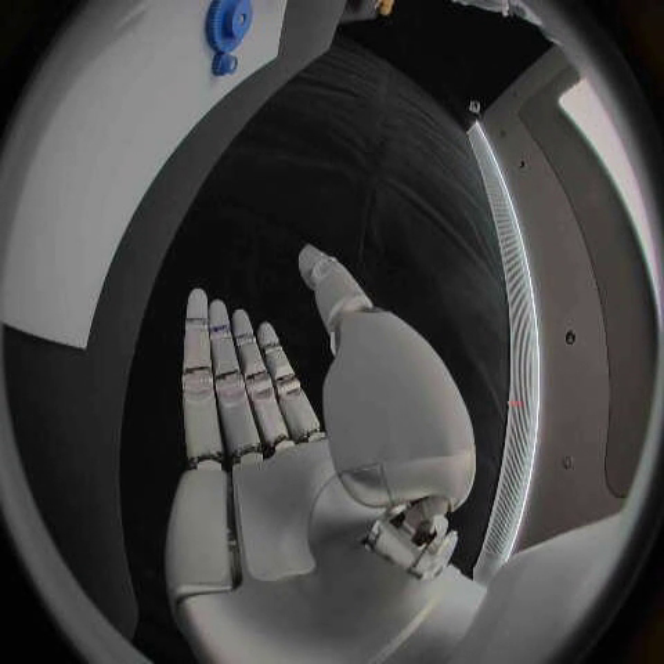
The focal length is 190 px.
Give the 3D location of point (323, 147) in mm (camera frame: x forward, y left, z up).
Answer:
(753, 16, 737)

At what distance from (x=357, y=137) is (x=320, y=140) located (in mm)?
253

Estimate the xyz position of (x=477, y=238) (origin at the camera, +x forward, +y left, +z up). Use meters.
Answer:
(1.046, -1.124, 0.560)

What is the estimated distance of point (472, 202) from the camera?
3.769ft

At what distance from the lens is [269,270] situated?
58.9 centimetres

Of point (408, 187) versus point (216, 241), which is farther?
point (408, 187)

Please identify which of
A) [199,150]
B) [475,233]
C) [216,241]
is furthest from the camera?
[475,233]

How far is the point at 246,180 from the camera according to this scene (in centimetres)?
61.7

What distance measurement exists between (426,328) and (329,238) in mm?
503

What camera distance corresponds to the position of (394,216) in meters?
0.797

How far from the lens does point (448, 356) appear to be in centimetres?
75.4

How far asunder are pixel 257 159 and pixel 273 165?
0.074 meters

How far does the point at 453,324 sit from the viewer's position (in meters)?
0.795

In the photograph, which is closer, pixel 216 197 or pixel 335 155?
pixel 216 197

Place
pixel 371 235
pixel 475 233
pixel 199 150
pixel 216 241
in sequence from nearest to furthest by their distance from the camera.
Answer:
pixel 199 150 < pixel 216 241 < pixel 371 235 < pixel 475 233

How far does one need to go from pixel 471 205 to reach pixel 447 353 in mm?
1172

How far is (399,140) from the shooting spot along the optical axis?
967mm

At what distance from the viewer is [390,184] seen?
0.834 m

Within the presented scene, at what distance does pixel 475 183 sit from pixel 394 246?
1.595m

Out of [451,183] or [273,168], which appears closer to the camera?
[273,168]

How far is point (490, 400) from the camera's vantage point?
0.818m

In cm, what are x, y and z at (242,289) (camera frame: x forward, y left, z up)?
(54.9, 26.3, 10.9)

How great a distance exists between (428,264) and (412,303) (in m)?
0.222
